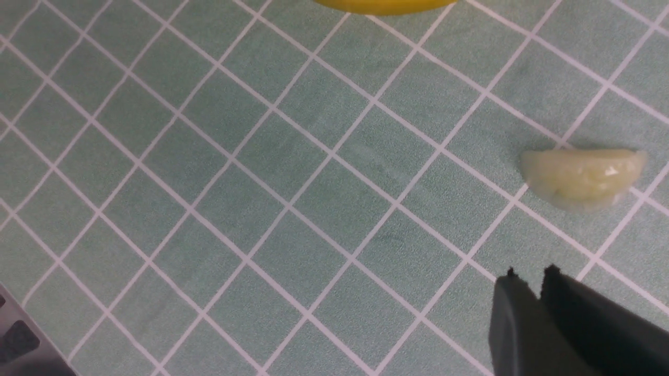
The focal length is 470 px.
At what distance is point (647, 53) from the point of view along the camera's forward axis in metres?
0.255

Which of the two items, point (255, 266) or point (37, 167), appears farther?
point (37, 167)

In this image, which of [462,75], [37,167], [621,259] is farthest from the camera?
[37,167]

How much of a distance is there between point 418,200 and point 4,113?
0.976ft

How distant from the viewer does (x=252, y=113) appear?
11.66 inches

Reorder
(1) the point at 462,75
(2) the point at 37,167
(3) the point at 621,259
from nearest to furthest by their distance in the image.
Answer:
(3) the point at 621,259 → (1) the point at 462,75 → (2) the point at 37,167

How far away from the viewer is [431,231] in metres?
0.263

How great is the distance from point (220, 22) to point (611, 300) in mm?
281

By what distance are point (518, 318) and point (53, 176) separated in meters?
0.325

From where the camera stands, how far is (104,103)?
320 millimetres

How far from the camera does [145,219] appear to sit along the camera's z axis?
0.985ft

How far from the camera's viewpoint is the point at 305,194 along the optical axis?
281mm

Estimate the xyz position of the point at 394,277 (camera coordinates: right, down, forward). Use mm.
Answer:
(28, 45, 263)

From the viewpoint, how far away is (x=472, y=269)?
0.838ft

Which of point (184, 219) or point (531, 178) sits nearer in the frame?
point (531, 178)

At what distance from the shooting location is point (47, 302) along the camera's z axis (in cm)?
30.5

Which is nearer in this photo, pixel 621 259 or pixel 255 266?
pixel 621 259

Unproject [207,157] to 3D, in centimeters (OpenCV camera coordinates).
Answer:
(-8.6, -2.4, 29.8)

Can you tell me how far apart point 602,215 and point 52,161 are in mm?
341

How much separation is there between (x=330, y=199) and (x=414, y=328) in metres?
0.086

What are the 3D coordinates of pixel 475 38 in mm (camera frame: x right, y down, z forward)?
(76, -92, 275)

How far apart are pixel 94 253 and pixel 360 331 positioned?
17.7 cm

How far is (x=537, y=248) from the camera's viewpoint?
0.251 metres
